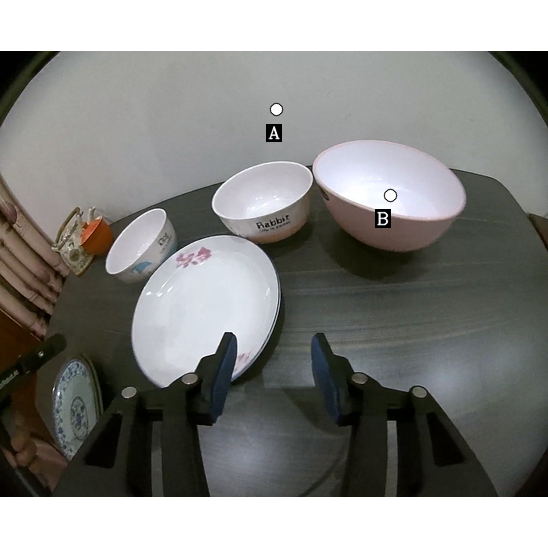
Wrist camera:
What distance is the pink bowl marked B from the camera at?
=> About 19.6 cm.
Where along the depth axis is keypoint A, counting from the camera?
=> About 24.1 cm.
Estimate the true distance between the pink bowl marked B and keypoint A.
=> About 21.3 cm.
